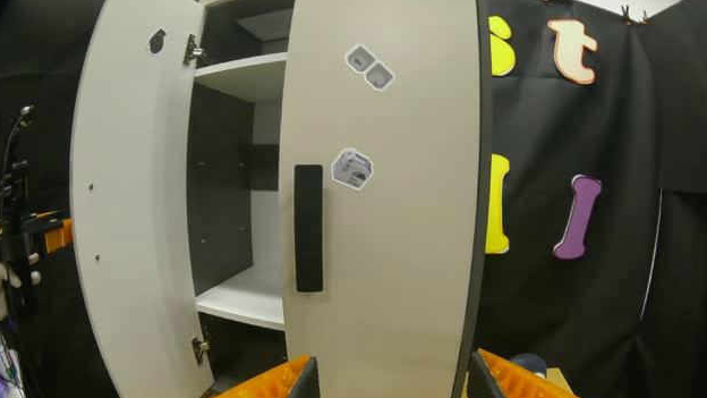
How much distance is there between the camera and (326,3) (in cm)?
42.1

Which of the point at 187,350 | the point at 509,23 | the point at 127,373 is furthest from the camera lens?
the point at 509,23

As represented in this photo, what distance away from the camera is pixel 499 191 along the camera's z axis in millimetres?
968

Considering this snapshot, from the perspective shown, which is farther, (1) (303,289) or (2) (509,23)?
(2) (509,23)

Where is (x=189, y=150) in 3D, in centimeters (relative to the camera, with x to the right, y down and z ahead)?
(-31.8, -11.7, 60.2)

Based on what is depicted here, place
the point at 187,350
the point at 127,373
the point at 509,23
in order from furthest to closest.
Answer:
the point at 509,23
the point at 187,350
the point at 127,373

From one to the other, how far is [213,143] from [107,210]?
31.4cm

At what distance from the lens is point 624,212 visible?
2.852 feet

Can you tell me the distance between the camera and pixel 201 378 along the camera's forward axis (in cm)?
57.6

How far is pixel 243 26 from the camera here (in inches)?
26.38

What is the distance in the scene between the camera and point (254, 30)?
2.266ft

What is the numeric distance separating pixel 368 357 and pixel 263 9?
75.2 centimetres

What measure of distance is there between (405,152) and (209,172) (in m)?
0.437

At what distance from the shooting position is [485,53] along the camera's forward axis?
0.415m

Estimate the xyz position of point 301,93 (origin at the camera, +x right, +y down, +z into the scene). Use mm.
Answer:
(-70, -160, 432)

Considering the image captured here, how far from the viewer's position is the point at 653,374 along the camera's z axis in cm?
65.7

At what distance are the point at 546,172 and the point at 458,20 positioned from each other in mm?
715

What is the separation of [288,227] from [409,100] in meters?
0.242

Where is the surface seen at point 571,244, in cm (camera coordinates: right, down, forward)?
(69.5, 14.4, 92.6)

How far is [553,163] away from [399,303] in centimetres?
79.4

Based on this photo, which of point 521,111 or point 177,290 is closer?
point 177,290

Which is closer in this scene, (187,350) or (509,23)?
(187,350)

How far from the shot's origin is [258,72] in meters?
0.556
